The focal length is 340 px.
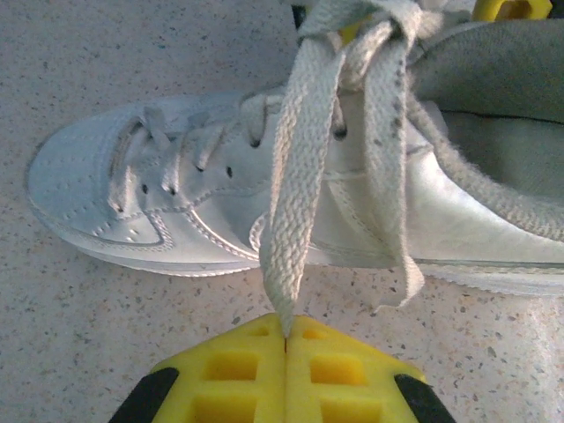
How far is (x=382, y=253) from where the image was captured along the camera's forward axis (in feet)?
0.321

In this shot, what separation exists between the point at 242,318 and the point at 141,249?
2.51 inches

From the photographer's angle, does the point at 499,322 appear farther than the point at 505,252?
Yes

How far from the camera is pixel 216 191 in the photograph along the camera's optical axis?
0.369ft

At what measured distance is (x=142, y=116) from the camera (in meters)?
0.137

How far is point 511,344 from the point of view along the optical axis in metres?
0.151

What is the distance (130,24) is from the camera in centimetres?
25.5

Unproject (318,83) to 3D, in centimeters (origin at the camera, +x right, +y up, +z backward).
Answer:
(0.8, 2.8, -7.6)

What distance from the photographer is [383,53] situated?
0.072 meters

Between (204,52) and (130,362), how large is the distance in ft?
0.649

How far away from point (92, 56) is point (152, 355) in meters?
0.217

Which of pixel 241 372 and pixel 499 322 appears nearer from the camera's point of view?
pixel 241 372

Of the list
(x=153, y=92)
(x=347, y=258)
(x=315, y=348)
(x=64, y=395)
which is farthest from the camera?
(x=153, y=92)

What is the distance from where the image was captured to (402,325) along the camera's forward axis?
0.529ft

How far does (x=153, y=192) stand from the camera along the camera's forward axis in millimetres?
122

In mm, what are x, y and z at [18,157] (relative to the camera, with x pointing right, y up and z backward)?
(-184, 38, -237)

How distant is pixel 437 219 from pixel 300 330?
0.137 feet
